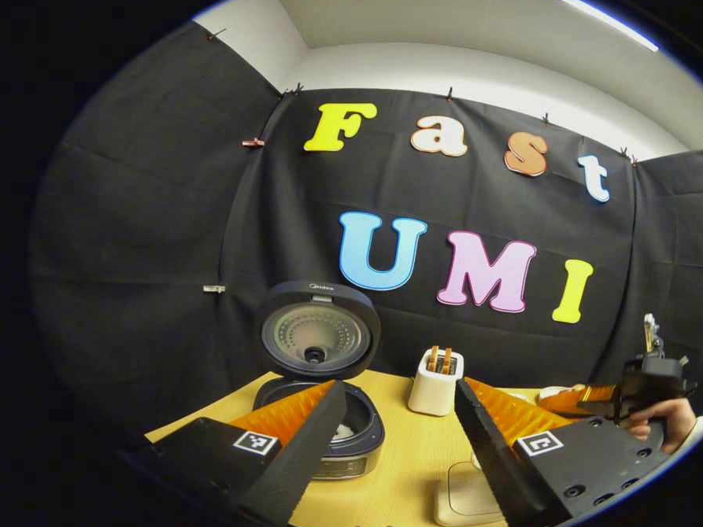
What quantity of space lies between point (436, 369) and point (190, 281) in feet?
3.121

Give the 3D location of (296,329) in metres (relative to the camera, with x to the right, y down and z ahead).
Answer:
(-0.105, 0.133, 0.447)

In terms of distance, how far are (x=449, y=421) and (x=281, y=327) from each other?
552mm

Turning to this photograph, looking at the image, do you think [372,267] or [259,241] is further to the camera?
[259,241]

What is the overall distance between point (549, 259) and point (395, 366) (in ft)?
2.623

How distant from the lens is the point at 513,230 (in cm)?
82.4

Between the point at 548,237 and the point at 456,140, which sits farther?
the point at 456,140

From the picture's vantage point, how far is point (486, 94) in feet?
2.924

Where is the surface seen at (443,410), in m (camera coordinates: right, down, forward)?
(0.232, 0.472, 0.568)

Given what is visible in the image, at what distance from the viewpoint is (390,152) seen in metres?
0.976

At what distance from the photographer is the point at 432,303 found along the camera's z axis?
2.964ft

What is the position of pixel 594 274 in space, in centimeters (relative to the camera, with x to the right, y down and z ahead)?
(100.7, 4.9, 70.6)

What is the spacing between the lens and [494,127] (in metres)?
0.861

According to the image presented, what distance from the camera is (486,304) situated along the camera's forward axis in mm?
845

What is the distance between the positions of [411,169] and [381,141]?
0.697 feet

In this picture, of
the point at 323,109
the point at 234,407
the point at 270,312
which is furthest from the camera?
the point at 323,109

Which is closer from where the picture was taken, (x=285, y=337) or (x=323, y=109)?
(x=285, y=337)

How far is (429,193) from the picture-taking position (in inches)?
36.43

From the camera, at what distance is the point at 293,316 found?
42.6 centimetres

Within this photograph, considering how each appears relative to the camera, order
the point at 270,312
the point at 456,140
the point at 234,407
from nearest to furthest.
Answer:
the point at 270,312 < the point at 234,407 < the point at 456,140

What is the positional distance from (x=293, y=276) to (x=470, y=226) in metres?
0.733

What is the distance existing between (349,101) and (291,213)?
0.707 m

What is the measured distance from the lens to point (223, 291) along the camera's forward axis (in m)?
1.025
